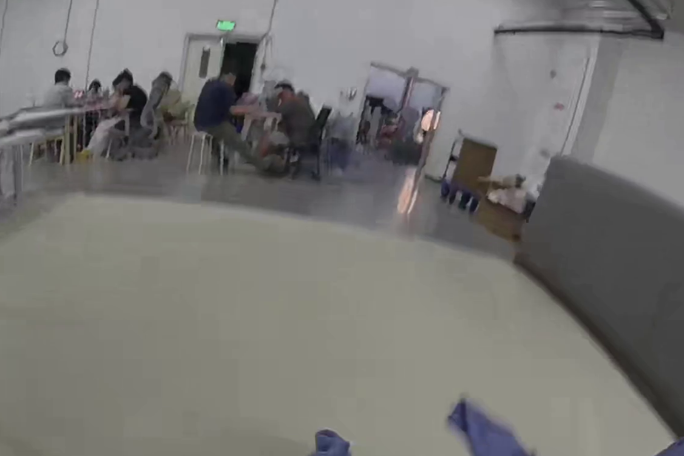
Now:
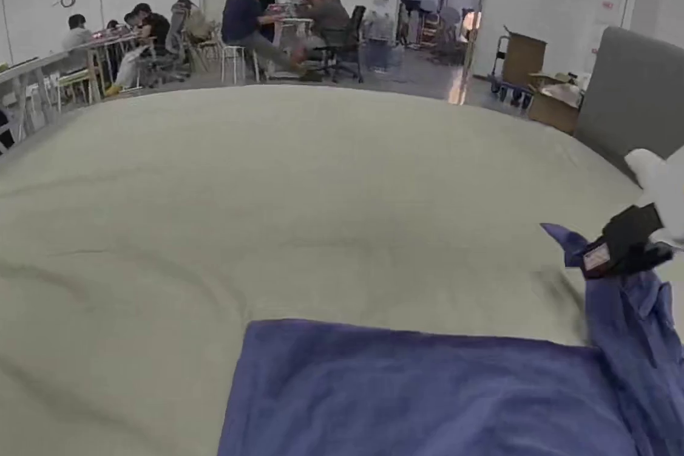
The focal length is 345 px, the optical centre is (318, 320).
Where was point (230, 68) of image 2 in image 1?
[197, 151]
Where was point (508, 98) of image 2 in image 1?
[457, 201]
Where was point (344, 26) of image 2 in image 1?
[309, 125]
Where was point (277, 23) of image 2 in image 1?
[247, 116]
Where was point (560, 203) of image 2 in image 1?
[481, 365]
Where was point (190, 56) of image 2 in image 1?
[162, 133]
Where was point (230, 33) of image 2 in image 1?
[202, 119]
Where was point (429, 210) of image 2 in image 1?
[354, 397]
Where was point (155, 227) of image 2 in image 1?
[112, 403]
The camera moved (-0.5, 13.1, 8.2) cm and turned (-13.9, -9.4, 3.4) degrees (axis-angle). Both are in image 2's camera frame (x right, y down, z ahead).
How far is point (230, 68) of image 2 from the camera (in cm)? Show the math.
In image 1: (197, 151)
Lens distortion: too large to triangulate
Depth by eye ≈ 326.1 cm
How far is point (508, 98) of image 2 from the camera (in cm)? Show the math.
In image 1: (457, 201)
Lens distortion: too large to triangulate
Depth by eye ≈ 403.4 cm
